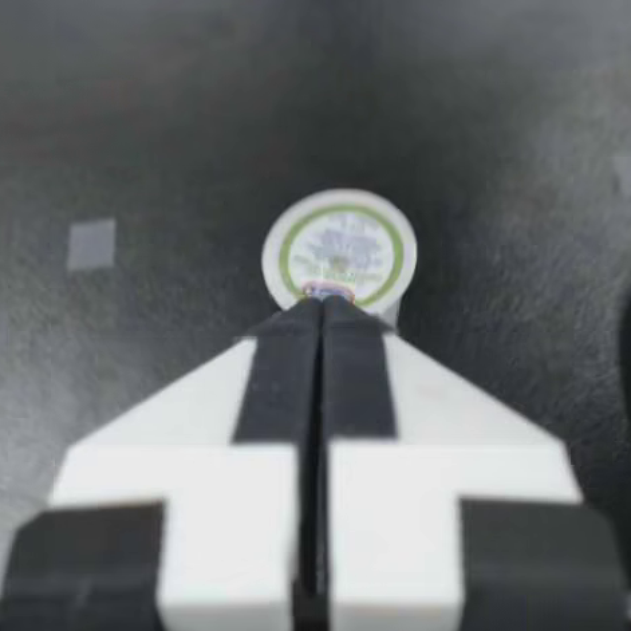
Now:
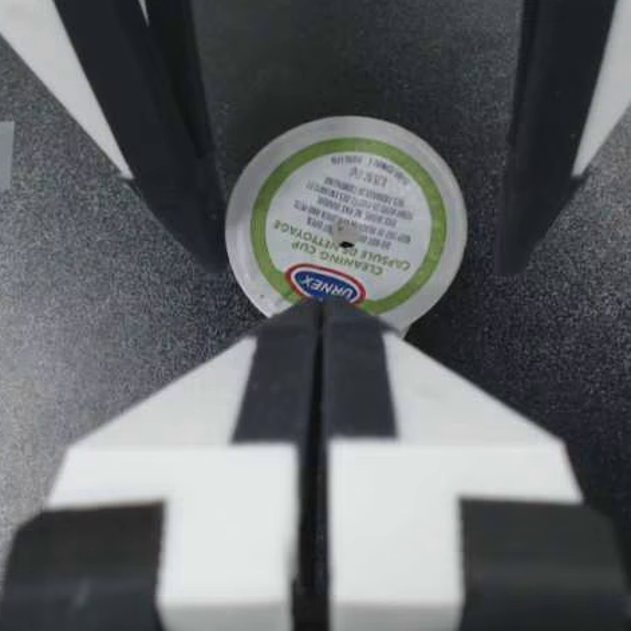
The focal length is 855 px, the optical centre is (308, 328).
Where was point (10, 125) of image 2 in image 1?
[112, 222]
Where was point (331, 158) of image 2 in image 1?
[329, 216]
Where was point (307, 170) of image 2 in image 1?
[313, 225]
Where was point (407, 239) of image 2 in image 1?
[379, 263]
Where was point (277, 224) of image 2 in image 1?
[296, 259]
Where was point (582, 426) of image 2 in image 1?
[514, 392]
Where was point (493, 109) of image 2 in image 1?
[443, 190]
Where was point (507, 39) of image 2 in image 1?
[450, 144]
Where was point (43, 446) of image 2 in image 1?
hidden
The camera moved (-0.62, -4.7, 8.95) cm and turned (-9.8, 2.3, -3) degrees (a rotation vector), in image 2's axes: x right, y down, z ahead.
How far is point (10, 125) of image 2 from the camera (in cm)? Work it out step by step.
In image 1: (112, 222)
Lens distortion: small
With the camera's turn undone = (112, 222) rotated by (9.8, -2.3, 3) degrees = (77, 55)
Parallax in y = 55 - 125 = -70 px
Pixels from centre = 55 - 328 = -273 px
Depth = (focal length * move down - pixels from centre * move ahead) / parallax = (855 * (-4.7) - (-273) * 8.95) / (-70) = (-4018.5 - (-2443.35)) / (-70) = -1575.15 / (-70) = 22.5 cm
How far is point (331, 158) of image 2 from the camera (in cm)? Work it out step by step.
In image 1: (329, 216)
Lens distortion: small
With the camera's turn undone = (329, 216) rotated by (9.8, -2.3, 3) degrees = (305, 63)
Parallax in y = 63 - 158 = -95 px
Pixels from centre = 63 - 328 = -265 px
Depth = (focal length * move down - pixels from centre * move ahead) / parallax = (855 * (-4.7) - (-265) * 8.95) / (-95) = (-4018.5 - (-2371.75)) / (-95) = -1646.75 / (-95) = 17.3 cm
